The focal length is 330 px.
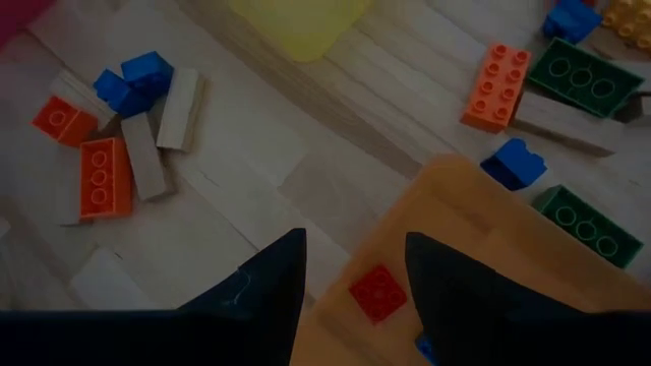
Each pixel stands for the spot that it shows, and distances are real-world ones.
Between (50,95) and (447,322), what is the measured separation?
0.40 m

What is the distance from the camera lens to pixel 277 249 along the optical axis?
0.09 meters

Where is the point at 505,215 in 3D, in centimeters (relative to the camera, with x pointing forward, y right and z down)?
(25.4, 13.5, 2.3)

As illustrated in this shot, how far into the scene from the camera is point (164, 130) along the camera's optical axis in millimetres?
282

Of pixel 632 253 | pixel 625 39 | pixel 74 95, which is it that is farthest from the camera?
pixel 74 95

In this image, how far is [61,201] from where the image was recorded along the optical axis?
0.29m

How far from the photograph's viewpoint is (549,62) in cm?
25.1

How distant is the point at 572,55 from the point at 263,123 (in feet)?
0.81

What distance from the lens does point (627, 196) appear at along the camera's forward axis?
0.822ft

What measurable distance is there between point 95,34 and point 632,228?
499 millimetres

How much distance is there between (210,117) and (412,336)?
24.8cm

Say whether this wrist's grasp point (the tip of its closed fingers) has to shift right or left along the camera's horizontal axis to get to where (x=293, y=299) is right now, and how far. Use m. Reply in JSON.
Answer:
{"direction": "left", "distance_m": 0.020}

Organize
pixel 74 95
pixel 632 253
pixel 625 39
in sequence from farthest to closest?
pixel 74 95, pixel 625 39, pixel 632 253

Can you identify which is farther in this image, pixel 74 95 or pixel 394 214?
pixel 74 95

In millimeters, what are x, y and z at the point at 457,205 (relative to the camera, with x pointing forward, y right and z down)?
(262, 101, 17)

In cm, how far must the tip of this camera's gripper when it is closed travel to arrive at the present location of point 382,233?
16.0

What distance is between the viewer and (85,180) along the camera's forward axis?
0.28 meters

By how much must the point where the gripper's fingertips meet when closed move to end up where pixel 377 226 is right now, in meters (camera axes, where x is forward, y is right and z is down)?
(0.157, 0.028, 0.015)

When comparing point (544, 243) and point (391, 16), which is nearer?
point (544, 243)

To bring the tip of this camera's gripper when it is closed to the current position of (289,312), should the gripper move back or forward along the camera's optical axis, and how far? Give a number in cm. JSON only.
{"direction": "back", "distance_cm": 2.6}

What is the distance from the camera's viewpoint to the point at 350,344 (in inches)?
9.94

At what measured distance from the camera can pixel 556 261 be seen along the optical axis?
24.4 cm

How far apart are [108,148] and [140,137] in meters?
0.03

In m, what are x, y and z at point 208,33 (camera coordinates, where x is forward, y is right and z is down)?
(0.311, -0.114, -0.143)

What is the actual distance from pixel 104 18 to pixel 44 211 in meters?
0.19

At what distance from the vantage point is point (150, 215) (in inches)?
11.29

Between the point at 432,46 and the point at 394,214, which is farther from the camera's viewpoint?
the point at 432,46
